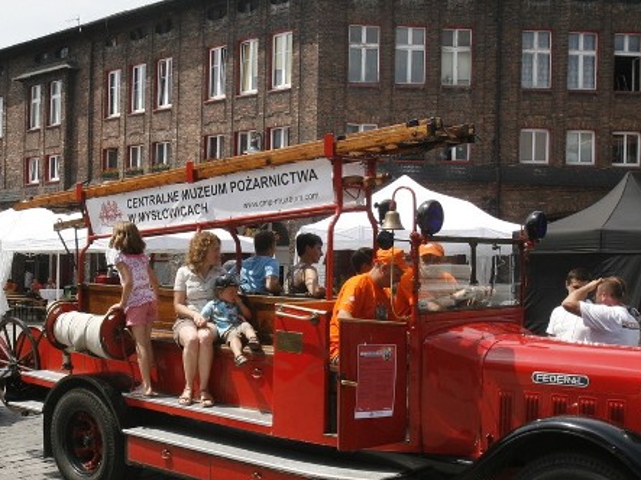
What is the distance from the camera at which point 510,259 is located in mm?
6601

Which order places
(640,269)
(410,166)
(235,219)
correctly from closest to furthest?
(235,219) → (640,269) → (410,166)

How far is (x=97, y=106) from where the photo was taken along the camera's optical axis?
122 feet

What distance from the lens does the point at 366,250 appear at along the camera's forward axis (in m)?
6.15

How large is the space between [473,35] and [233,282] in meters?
25.3

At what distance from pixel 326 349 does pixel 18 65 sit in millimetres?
39237

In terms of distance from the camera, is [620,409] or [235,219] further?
[235,219]

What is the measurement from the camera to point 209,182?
6.80 m

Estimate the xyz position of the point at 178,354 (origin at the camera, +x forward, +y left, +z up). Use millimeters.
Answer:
(6925, 1096, -890)

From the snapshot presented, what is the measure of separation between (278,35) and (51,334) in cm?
2463

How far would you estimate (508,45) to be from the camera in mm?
30313

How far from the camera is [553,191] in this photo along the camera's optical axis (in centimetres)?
3009

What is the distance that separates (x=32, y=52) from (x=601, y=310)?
37.0 meters

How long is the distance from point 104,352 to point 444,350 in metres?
2.89

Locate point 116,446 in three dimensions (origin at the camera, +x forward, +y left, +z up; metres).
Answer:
(6.71, 1.55, -1.57)

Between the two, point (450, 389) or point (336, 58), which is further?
point (336, 58)

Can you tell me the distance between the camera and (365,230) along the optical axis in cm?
1115

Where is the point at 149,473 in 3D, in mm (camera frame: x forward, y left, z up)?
(7817, 1503, -2064)

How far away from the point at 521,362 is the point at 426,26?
85.9 feet

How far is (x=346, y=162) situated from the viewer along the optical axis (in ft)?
19.7

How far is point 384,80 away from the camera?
30.0 m

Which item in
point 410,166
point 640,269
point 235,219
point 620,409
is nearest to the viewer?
point 620,409

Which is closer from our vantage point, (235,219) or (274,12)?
(235,219)
